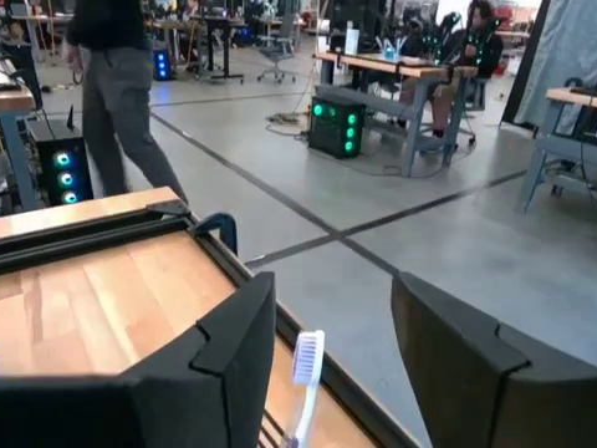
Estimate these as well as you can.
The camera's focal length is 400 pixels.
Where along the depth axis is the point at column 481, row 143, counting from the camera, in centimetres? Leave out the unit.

426.1

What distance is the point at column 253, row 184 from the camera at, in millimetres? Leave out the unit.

2994

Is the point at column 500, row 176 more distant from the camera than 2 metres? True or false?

true

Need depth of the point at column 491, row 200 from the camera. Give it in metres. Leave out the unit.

2.974

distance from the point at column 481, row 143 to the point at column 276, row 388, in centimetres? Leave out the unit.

444.7

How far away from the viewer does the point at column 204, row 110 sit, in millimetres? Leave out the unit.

4895

